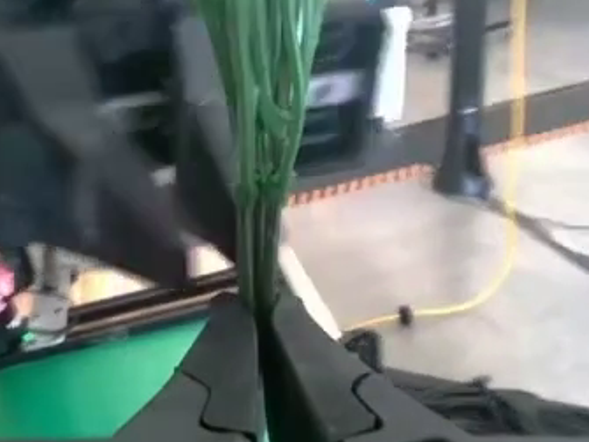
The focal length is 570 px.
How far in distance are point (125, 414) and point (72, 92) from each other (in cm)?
54.2

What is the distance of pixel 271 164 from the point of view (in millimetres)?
103

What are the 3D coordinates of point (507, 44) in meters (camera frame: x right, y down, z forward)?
(1.513, -1.275, 4.425)

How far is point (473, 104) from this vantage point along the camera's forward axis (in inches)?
109.53

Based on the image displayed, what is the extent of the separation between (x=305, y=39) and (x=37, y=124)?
7.5 cm

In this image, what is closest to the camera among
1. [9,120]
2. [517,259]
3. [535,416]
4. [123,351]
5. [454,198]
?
[9,120]

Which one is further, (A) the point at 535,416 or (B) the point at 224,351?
(A) the point at 535,416

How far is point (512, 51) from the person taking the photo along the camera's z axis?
14.615 ft

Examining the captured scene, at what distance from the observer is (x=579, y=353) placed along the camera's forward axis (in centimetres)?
186.1

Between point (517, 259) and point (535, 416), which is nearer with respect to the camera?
point (535, 416)

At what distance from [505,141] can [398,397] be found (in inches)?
135.90

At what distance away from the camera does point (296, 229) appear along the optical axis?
8.904 ft

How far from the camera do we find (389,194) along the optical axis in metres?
2.934

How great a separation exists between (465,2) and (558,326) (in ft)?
4.563

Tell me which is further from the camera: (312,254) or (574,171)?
(574,171)

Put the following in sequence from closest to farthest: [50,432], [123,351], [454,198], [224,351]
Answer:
1. [224,351]
2. [50,432]
3. [123,351]
4. [454,198]

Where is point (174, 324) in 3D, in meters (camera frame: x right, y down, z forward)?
(-0.159, 0.137, 0.735)

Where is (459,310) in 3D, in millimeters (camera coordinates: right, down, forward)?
(564, 315, 2090)

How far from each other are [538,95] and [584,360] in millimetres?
2454

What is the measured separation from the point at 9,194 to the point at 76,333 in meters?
0.633

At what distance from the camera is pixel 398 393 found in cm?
7.1

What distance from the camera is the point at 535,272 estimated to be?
224.8 cm

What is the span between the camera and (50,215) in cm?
15.1
